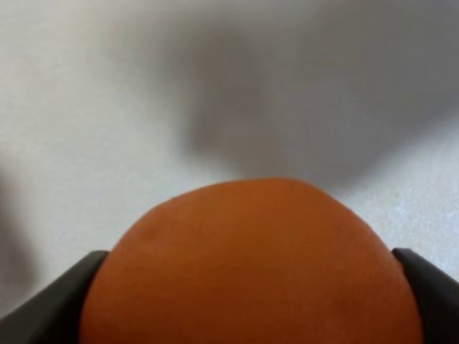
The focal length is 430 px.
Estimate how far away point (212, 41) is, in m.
0.15
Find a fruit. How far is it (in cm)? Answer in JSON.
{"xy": [251, 265], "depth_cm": 8.5}
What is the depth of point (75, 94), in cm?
15.3
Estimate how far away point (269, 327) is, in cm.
8.0
